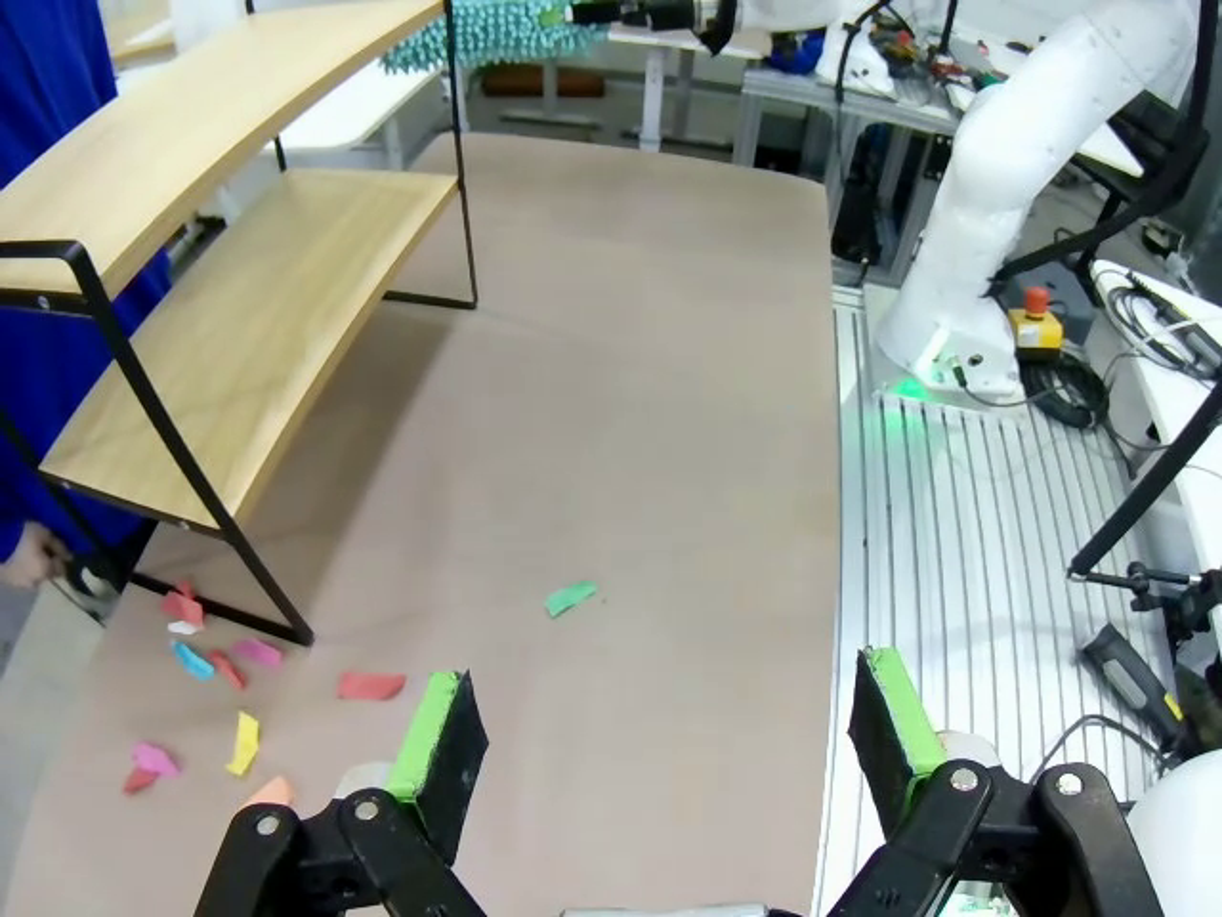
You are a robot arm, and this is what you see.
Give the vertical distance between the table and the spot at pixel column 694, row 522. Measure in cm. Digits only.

0.0

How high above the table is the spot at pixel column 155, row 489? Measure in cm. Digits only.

16.1

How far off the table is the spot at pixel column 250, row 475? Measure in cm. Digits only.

16.1

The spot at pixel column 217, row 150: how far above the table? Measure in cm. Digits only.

34.3

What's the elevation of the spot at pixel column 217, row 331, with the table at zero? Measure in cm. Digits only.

16.1

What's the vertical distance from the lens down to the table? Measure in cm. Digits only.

48.3

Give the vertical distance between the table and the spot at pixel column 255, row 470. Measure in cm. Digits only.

16.2

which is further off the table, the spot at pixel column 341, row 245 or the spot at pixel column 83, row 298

spot at pixel column 83, row 298

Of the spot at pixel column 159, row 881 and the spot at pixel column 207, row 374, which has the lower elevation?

spot at pixel column 159, row 881

